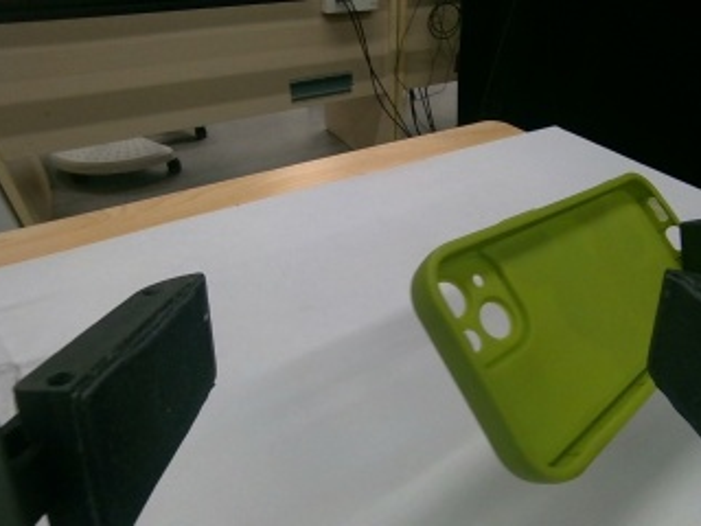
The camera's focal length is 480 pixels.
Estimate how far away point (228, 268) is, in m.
0.36
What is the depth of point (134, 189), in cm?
175.1
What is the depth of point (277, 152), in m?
2.00
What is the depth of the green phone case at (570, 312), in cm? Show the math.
Real size ≈ 7.6 cm
Edges: (522, 216), (624, 421)
Size in the image = sqrt((624 - 522)^2 + (421 - 216)^2) = 229 px
Depth = focal length * real size / size in the image = 480 * 7.6 / 229 = 15.9 cm
